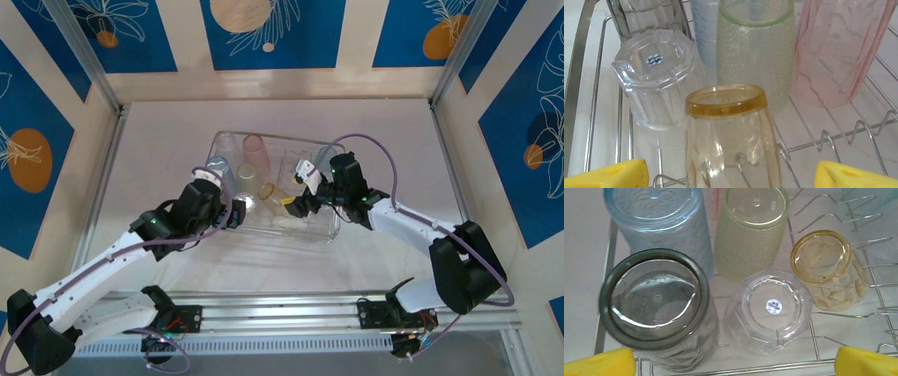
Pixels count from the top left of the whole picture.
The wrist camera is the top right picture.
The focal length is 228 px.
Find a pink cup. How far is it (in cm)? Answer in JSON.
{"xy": [844, 27], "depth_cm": 17.7}
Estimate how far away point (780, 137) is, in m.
0.250
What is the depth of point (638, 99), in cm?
18.1
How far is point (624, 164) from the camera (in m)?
0.084
